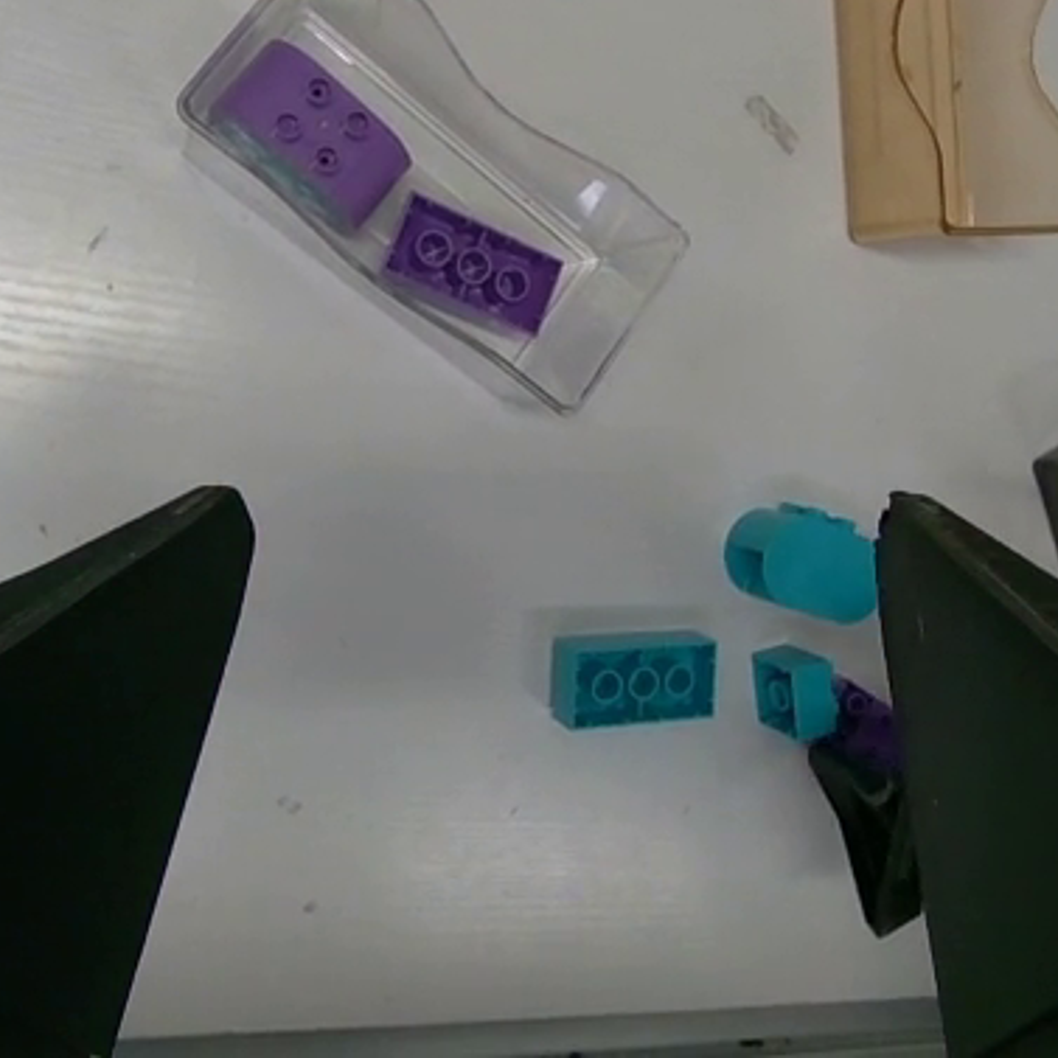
1. As a shutter curtain closes across the frame starting from the left, which is hidden last, the purple brick at pixel (293, 110) or the small teal brick at pixel (613, 677)?
A: the small teal brick B: the purple brick
A: the small teal brick
2. After releasing the small teal brick at pixel (613, 677), which way in the camera image should the wrist move to get to the purple brick at pixel (293, 110), left or right?
A: left B: right
A: left
3. Scanning this photo from bottom to top, which do you reach first, the small teal brick at pixel (613, 677) or the purple brick at pixel (293, 110)?
A: the small teal brick B: the purple brick
A: the small teal brick
4. After a quarter turn clockwise of the image, which of the purple brick at pixel (293, 110) or the small teal brick at pixel (613, 677) lies closer to the right edge?
A: the small teal brick B: the purple brick
B: the purple brick
